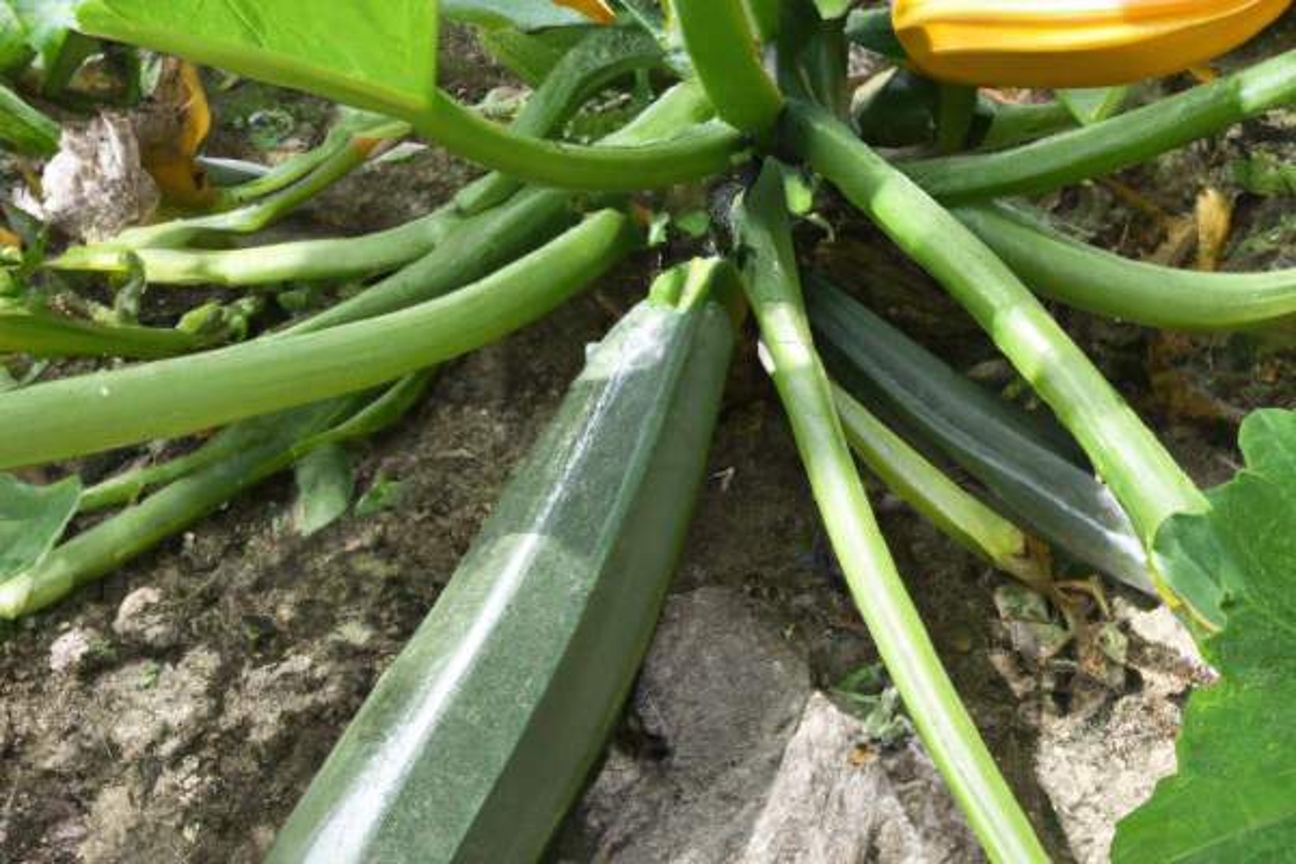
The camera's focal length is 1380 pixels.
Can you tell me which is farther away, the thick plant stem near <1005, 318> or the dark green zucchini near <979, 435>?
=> dark green zucchini
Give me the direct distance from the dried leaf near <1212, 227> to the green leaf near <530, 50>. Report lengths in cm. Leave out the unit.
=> 33.6
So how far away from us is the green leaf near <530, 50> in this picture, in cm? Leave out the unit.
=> 68.5
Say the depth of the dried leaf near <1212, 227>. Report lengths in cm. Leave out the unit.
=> 63.5
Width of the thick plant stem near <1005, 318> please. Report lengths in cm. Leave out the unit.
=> 1.9
